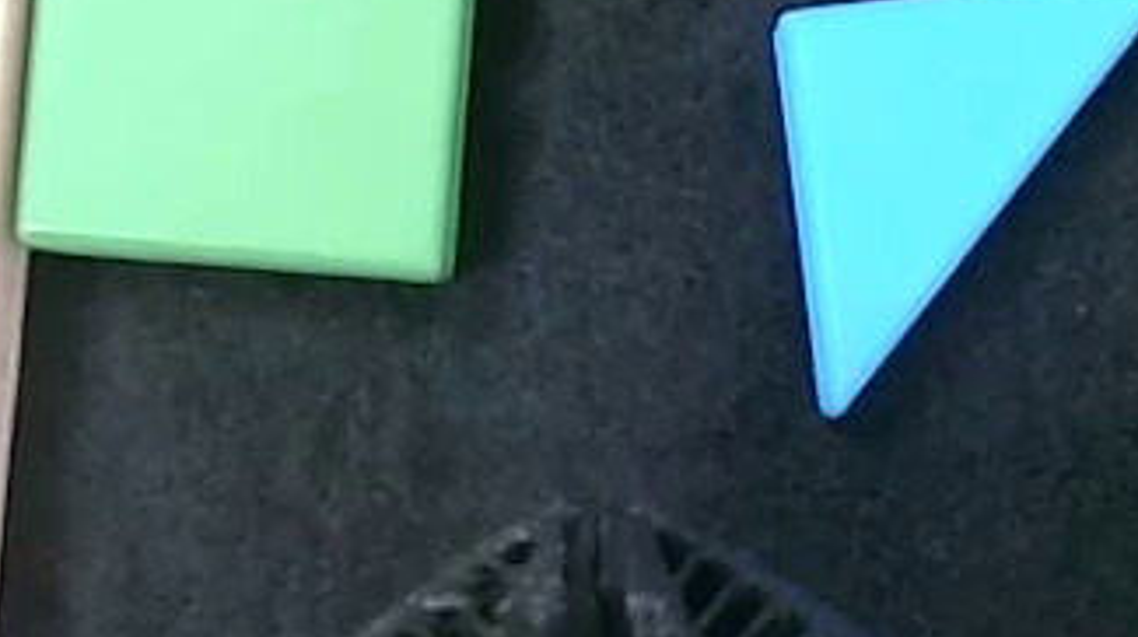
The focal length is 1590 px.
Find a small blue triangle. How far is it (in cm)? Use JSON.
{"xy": [926, 103], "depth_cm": 13.5}
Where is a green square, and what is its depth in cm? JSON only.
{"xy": [250, 71], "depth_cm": 13.5}
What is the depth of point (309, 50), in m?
0.135
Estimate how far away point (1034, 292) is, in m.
0.142
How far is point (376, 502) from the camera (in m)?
0.140
